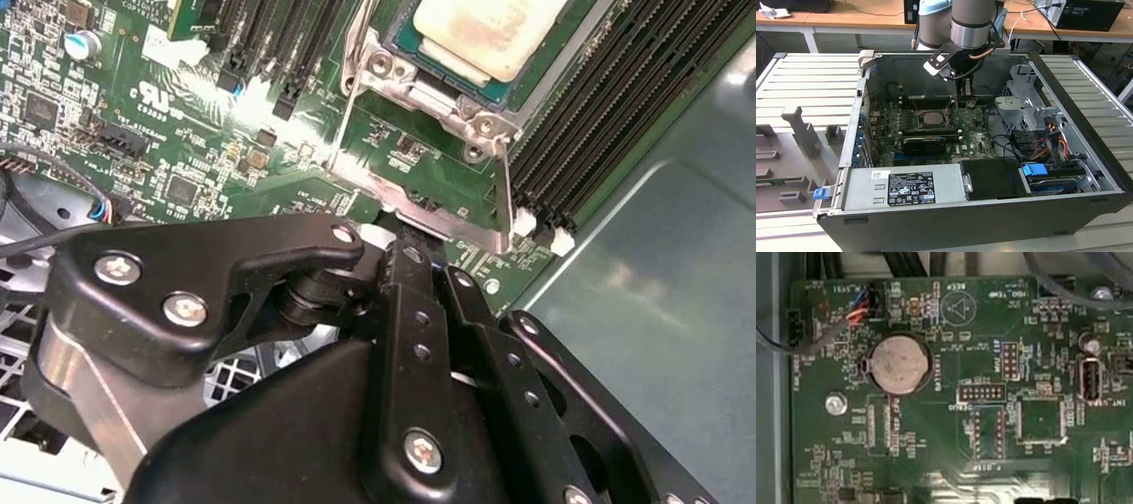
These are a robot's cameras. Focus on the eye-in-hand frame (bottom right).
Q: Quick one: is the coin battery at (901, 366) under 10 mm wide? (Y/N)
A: N
